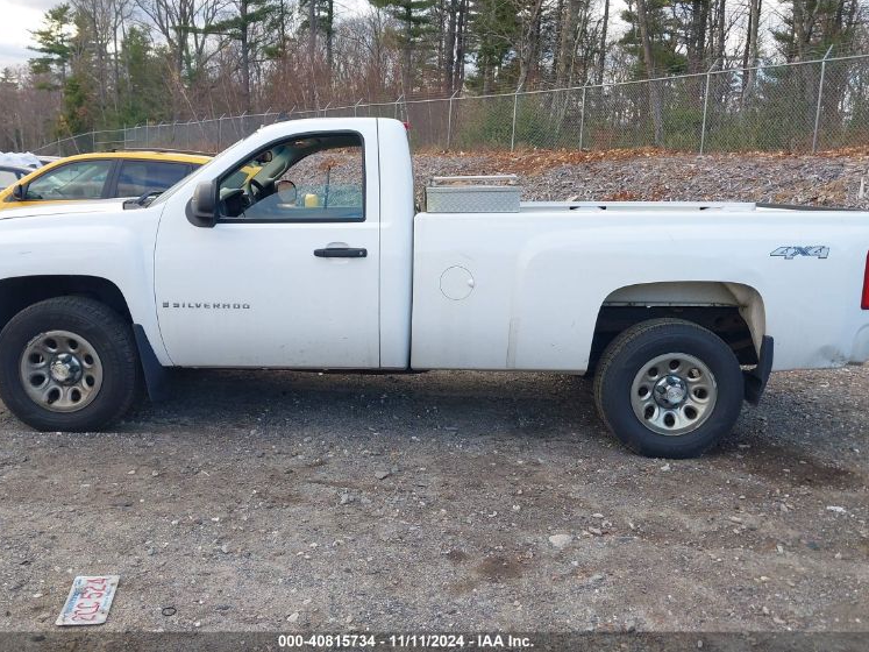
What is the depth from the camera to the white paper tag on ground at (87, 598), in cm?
325.4
